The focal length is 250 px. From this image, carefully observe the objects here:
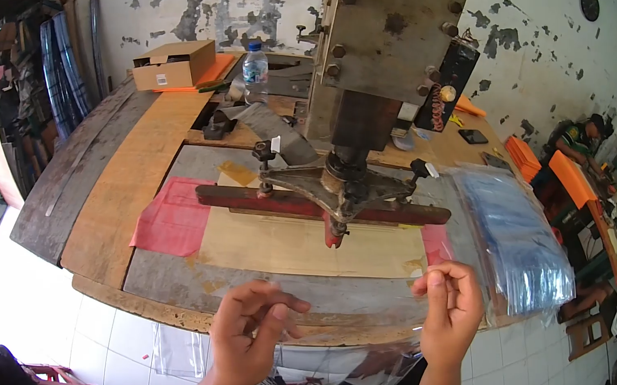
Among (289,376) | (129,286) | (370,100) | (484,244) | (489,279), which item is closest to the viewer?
(370,100)

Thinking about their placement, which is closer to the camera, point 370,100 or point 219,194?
point 370,100

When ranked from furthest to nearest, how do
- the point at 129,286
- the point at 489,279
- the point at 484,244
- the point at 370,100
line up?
the point at 484,244 → the point at 489,279 → the point at 129,286 → the point at 370,100

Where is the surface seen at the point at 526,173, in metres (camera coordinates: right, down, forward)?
(1.796, -0.169, 1.500)

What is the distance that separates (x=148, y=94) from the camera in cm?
76.4

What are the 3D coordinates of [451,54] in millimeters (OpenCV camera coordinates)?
(314, -310, 434)

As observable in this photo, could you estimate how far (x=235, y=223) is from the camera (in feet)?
1.54

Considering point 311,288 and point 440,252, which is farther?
point 440,252

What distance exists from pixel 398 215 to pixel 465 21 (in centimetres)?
154.7

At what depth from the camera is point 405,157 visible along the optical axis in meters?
0.67

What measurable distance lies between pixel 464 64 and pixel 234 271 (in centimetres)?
65.9

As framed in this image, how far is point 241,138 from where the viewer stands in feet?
2.08

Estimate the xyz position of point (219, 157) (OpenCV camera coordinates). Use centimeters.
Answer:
(-21.4, -8.4, 58.0)

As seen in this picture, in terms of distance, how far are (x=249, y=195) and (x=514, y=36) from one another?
200.6 cm

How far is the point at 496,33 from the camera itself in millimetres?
1078

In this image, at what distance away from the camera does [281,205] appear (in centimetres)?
42.7

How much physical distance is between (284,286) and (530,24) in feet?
7.06

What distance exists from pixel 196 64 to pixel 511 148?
92.37 inches

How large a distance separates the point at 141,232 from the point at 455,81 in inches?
29.85

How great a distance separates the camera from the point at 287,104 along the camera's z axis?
75.1 centimetres

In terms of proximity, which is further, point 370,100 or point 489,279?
point 489,279

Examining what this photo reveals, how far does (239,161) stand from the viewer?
0.58m

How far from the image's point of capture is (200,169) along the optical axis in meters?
0.55
